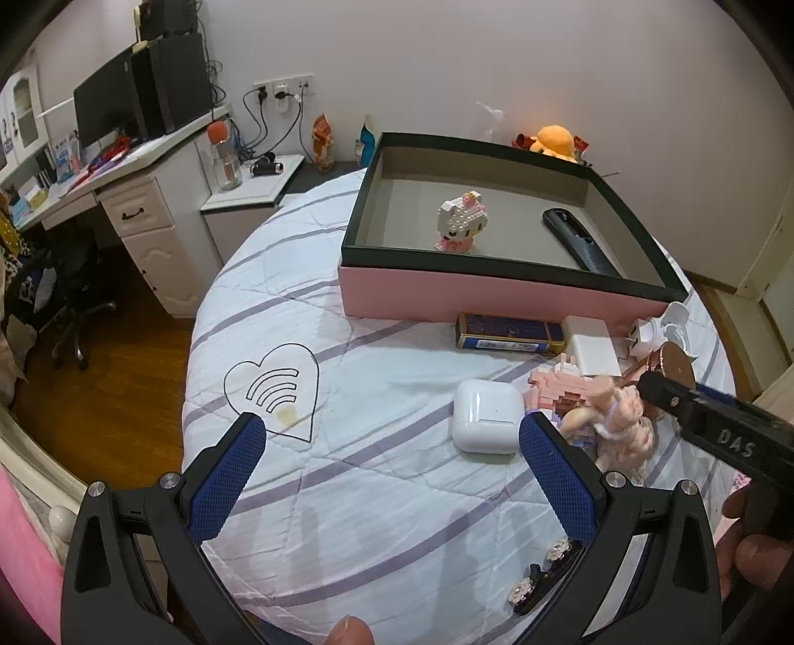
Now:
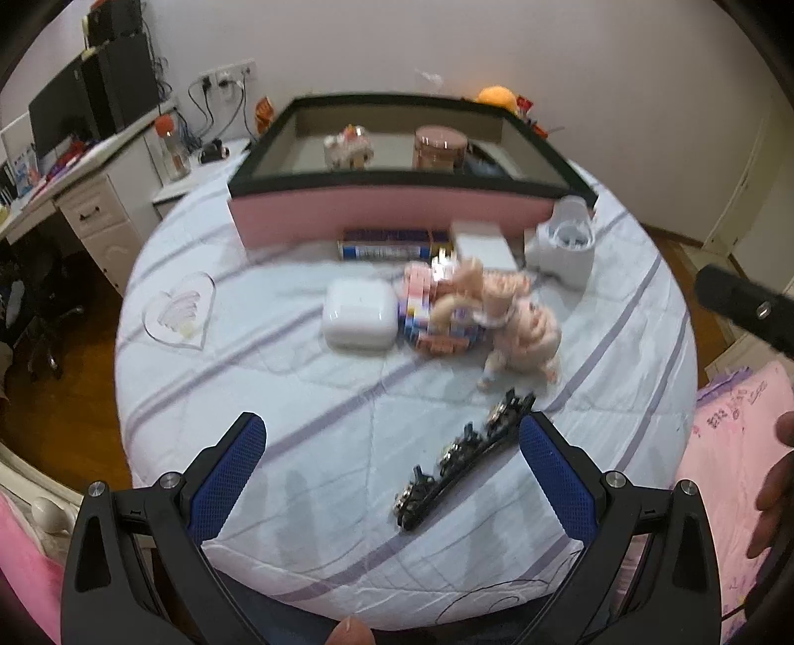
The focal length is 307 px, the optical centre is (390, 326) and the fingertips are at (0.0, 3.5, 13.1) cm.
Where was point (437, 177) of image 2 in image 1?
[559, 271]
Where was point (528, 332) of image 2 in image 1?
[640, 447]
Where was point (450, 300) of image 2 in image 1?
[581, 416]
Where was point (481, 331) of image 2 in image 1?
[596, 439]
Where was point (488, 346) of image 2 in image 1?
[593, 447]
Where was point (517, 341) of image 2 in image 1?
[623, 449]
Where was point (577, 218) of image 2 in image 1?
[677, 322]
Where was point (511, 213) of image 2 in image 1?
[619, 312]
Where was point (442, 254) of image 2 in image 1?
[564, 358]
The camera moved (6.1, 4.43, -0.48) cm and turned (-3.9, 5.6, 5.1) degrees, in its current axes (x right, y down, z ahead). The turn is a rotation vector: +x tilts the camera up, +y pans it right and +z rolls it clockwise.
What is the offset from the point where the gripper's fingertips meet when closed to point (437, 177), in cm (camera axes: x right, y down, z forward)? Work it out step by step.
Match in image 1: (559, 271)
Lens distortion: too large to triangulate
Depth by eye ~ 18.1 cm
Right of the camera ~ 3.1 cm
Down from the camera ~ -9.7 cm
From the fingertips = (right, down, depth) - fingertips = (3.1, -9.7, 18.1) - (0.0, 3.5, 13.1) = (3.1, -13.2, 5.0) cm
Between the fingers? no
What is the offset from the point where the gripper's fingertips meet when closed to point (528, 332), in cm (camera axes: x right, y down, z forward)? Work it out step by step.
Match in image 1: (640, 447)
Lens distortion: too large to triangulate
Depth by eye ~ 14.0 cm
Right of the camera ~ 6.8 cm
Down from the camera ~ 0.3 cm
From the fingertips = (right, down, depth) - fingertips = (6.8, 0.3, 14.0) - (0.0, 3.5, 13.1) = (6.8, -3.2, 0.9) cm
Between the fingers? no
